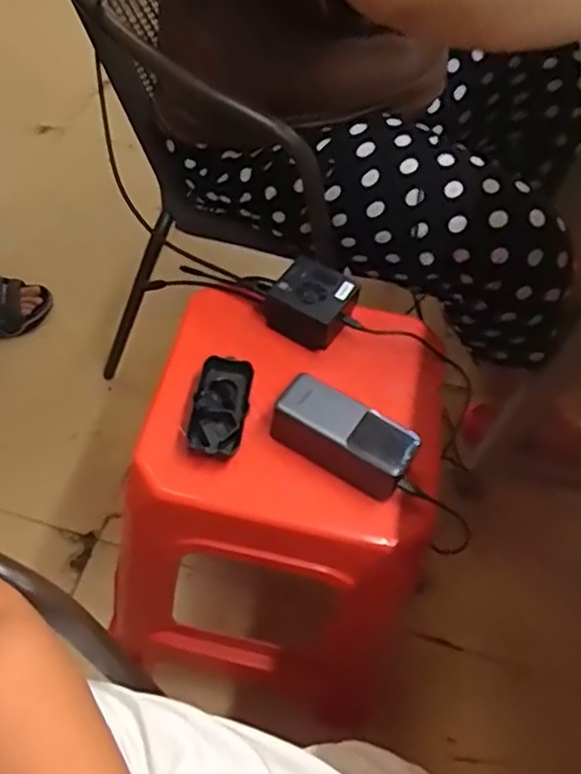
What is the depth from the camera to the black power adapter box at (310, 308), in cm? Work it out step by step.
Opposite edges: (328, 266), (288, 338)
Physical size parallel to the image plane ≈ 8.8 cm
Apparent size = √((328 − 288)² + (338 − 266)²) = 82 px
Focal length ≈ 670 px
Distance = focal length × physical size / apparent size = 670 × 8.8 / 82 = 71.9 cm
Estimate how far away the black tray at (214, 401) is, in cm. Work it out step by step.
Opposite edges: (231, 358), (207, 457)
Physical size parallel to the image plane ≈ 9.9 cm
Apparent size = √((231 − 207)² + (457 − 358)²) = 102 px
Distance = focal length × physical size / apparent size = 670 × 9.9 / 102 = 65.0 cm
